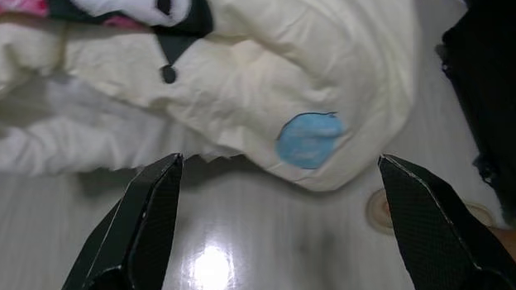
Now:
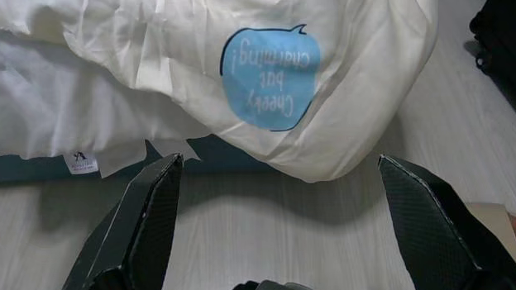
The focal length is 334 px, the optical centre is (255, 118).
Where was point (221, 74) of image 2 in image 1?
[277, 140]
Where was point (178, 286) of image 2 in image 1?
[201, 238]
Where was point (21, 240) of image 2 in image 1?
[66, 200]
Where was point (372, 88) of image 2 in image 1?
[369, 146]
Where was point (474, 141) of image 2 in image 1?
[426, 132]
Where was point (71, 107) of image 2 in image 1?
[156, 140]
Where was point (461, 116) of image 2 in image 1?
[421, 109]
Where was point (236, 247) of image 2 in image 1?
[244, 210]
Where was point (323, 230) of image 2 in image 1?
[309, 199]
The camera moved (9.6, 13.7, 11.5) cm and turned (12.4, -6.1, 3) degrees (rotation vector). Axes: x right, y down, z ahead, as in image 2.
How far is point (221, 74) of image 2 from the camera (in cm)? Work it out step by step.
Same point in image 1: (277, 140)
Lens distortion: small
With the camera's turn undone = (277, 140) rotated by (-12.4, 6.1, -3) degrees = (318, 213)
Shift in y = 213 - 74 = 139 px
Pixels from centre = 213 - 118 = 95 px
Depth = (focal length * move down - pixels from centre * move ahead) / shift = (334 * 13.7 - 95 * 11.5) / 139 = (4575.8 - 1092.5) / 139 = 3483.3 / 139 = 25.1 cm
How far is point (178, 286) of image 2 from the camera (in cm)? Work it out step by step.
Same point in image 1: (201, 238)
Lens distortion: small
With the camera's turn undone = (201, 238) rotated by (-12.4, 6.1, -3) degrees = (242, 328)
Shift in x = 242 - 178 = 64 px
Pixels from centre = 242 - 255 = -13 px
Depth = (focal length * move right - pixels from centre * move ahead) / shift = (334 * 9.6 - (-13) * 11.5) / 64 = (3206.4 - (-149.5)) / 64 = 3355.9 / 64 = 52.4 cm
